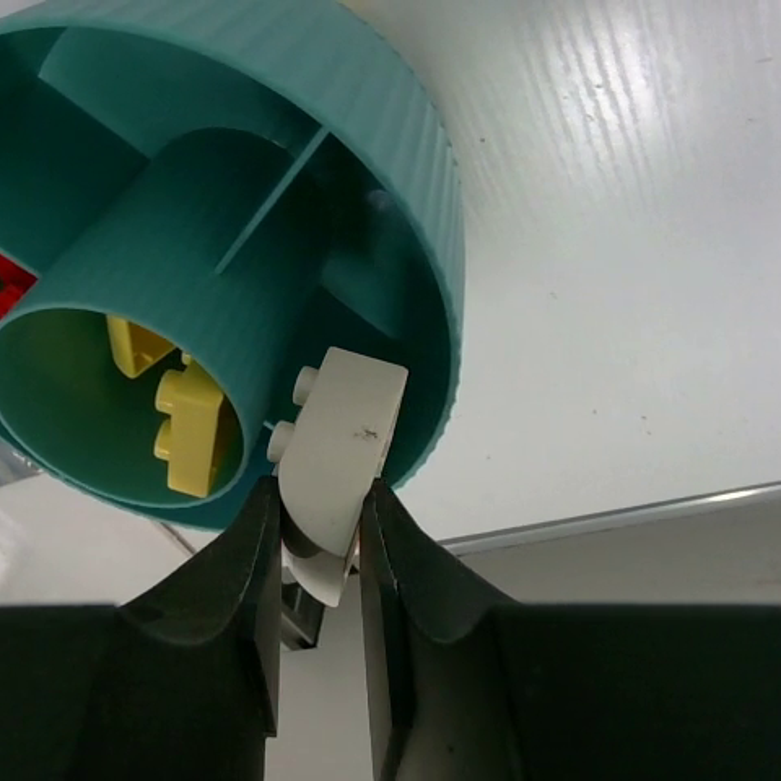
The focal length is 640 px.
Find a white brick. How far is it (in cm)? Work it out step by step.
Location: (339, 440)
Edges: (289, 569), (358, 356)
Apparent span = √((358 − 289)² + (569 − 356)²) = 224 px
Physical span ≈ 4.9 cm
Depth = focal length × physical span ÷ apparent span = 640 × 4.9 ÷ 224 = 14.0 cm
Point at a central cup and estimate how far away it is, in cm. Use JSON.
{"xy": [127, 212], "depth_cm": 15.2}
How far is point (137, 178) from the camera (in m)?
0.18
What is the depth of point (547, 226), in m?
0.22
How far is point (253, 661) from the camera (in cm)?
6.4
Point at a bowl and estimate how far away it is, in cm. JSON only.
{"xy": [420, 212], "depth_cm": 12.5}
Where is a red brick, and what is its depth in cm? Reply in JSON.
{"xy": [5, 280], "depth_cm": 19.7}
